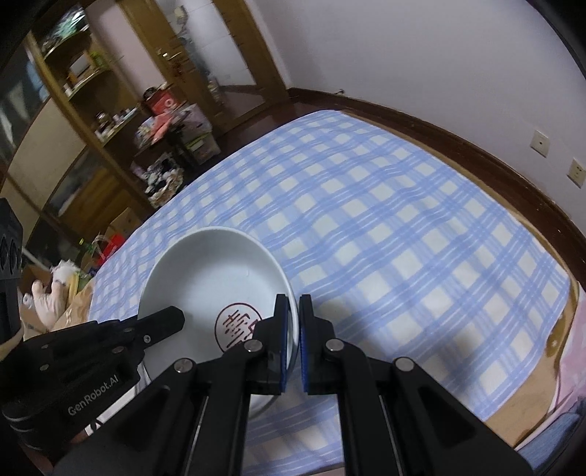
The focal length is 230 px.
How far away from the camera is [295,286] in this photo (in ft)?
0.888

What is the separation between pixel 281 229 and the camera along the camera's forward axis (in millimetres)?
334

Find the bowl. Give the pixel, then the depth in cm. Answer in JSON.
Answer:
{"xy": [215, 278], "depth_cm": 16.0}

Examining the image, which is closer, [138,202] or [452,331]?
[452,331]

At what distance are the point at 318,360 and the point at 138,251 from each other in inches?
21.73

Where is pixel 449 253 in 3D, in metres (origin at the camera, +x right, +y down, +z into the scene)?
(0.190, 0.012, 0.227)

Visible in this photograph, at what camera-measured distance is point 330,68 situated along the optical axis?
121.9 cm

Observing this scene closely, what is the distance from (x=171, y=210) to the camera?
1.637 ft

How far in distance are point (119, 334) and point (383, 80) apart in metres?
1.416

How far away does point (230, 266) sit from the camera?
156 millimetres

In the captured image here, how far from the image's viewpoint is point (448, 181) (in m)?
0.285

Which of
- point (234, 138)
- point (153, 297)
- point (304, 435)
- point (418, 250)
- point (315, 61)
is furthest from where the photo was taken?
point (234, 138)

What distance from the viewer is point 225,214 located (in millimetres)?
403

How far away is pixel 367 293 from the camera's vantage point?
236mm

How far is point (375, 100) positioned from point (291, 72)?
39.58 inches

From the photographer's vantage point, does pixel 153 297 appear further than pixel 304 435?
No

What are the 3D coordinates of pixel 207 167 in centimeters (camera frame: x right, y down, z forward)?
(-62.1, -55.4, 150.9)

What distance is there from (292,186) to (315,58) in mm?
1535
